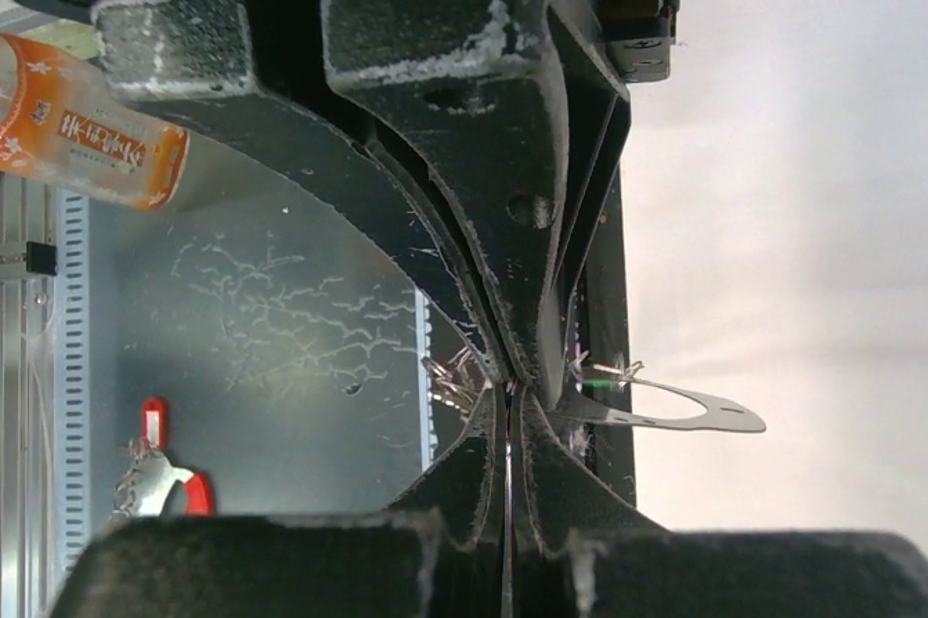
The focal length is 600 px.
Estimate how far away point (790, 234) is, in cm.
41.5
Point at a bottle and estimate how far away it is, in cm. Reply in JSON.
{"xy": [28, 114], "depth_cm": 39.9}
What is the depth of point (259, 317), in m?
0.510
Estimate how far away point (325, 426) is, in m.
0.490
